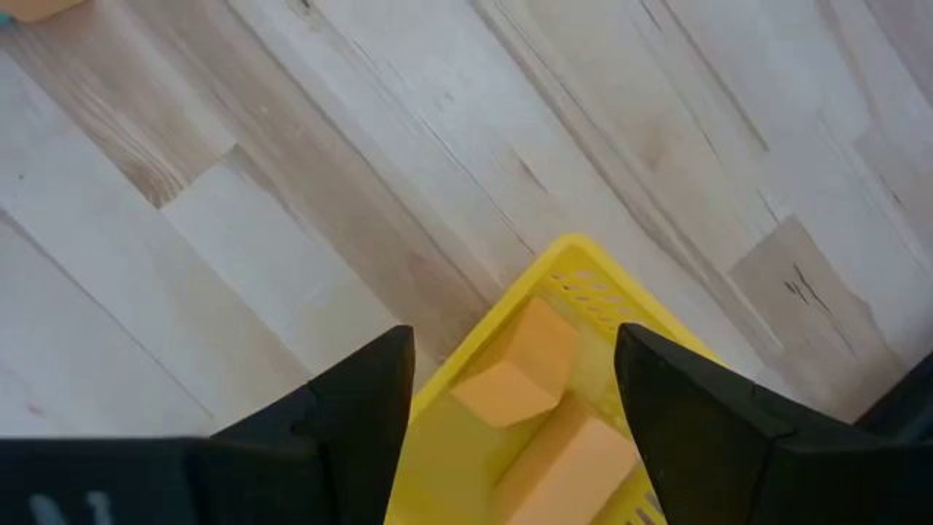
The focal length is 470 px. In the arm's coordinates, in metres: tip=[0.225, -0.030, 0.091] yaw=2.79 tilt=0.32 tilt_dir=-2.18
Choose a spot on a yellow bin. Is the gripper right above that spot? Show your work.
Yellow bin: pixel (585, 292)
Where the gripper would land: (493, 315)
Error right in the image ≈ 0.040 m
Error up in the image ≈ 0.004 m
Image right, in the arm's axes = (cos(yaw), sin(yaw)) = (cos(2.79), sin(2.79)) = (-0.939, 0.344)
Image up, in the arm's axes = (-sin(yaw), cos(yaw)) = (-0.344, -0.939)
Move = error right × image right + error up × image up = 0.040 × (-0.939, 0.344) + 0.004 × (-0.344, -0.939) = (-0.039, 0.010) m
Goal = tip + move = (0.225, -0.030) + (-0.039, 0.010) = (0.186, -0.020) m
Length of the move = √((-0.039)² + 0.010²) = 0.040 m
Lined up (within 0.02 m)? 0.040 ≥ 0.02, so no
